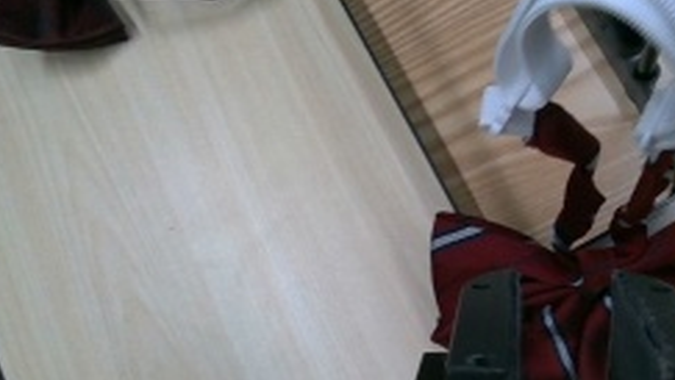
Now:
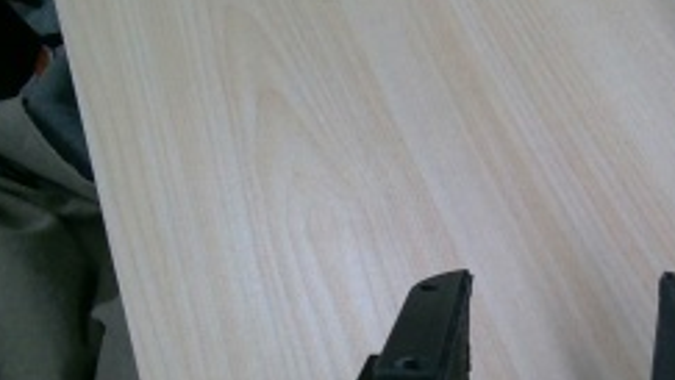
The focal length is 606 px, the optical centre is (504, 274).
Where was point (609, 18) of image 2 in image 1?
[366, 270]
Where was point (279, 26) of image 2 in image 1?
[133, 243]
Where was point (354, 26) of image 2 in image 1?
[191, 252]
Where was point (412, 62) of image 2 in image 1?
[234, 287]
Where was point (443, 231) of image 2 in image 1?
out of view
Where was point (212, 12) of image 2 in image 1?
[77, 223]
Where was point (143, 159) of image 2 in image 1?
[33, 343]
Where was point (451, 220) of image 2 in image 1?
out of view
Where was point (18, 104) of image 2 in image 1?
out of view
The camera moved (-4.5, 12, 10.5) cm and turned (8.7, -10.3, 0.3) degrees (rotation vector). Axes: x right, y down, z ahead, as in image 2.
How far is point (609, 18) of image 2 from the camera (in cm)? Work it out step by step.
Match in image 1: (366, 270)
Lens distortion: small
Without the rotation = (366, 270) rotated by (-8.7, 10.3, -0.3) degrees = (477, 362)
Shift in y = 362 - 18 = 344 px
Pixels from centre = 362 - 274 = 88 px
Depth = (focal length * move down - pixels from centre * move ahead) / shift = (606 * 12 - 88 * 10.5) / 344 = (7272 - 924) / 344 = 6348 / 344 = 18.5 cm
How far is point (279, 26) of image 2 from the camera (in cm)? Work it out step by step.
Match in image 1: (133, 243)
Lens distortion: small
Without the rotation = (133, 243) rotated by (-8.7, 10.3, -0.3) degrees = (268, 336)
Shift in y = 336 - 26 = 310 px
Pixels from centre = 336 - 274 = 62 px
Depth = (focal length * move down - pixels from centre * move ahead) / shift = (606 * 12 - 62 * 10.5) / 310 = (7272 - 651) / 310 = 6621 / 310 = 21.4 cm
